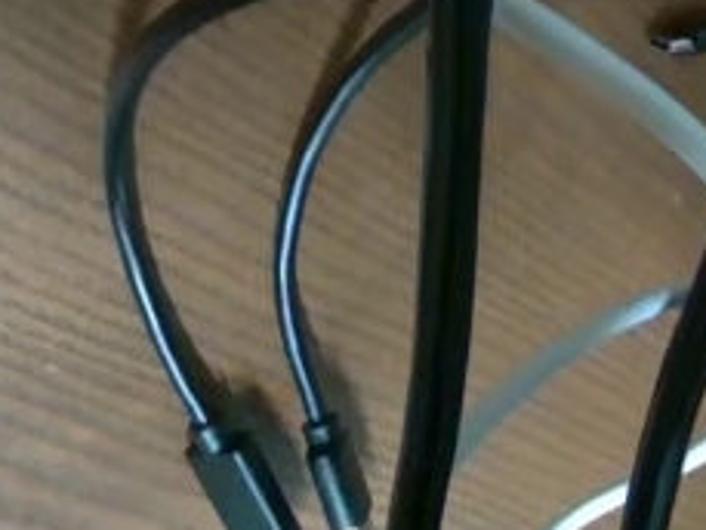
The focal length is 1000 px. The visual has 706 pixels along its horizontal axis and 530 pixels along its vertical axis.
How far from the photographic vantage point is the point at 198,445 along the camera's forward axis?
0.666ft

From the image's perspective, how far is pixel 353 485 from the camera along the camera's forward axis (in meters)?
0.227

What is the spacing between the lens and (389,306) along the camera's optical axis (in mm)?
217

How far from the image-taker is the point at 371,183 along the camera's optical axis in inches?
7.93

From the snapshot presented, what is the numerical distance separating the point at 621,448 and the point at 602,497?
1.6 cm

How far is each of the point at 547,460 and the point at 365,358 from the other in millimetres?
74

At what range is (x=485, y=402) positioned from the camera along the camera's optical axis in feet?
0.760

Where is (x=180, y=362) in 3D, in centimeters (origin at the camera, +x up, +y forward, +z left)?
(-1.9, 19.4, 3.3)

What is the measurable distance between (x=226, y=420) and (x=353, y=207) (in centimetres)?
5.1

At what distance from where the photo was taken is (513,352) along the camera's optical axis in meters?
0.242

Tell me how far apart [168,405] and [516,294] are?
0.085 meters

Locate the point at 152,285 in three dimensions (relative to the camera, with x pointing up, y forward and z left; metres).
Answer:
(-0.004, 0.185, 0.037)

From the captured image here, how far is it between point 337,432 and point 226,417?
0.027 metres

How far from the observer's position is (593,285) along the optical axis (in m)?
0.245

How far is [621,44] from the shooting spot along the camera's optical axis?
21.8 cm

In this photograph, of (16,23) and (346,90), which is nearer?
(16,23)

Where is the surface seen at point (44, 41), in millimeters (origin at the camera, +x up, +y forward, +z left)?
(35, 161, 48)

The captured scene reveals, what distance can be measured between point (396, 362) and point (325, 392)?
18 millimetres

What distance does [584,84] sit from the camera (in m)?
0.218
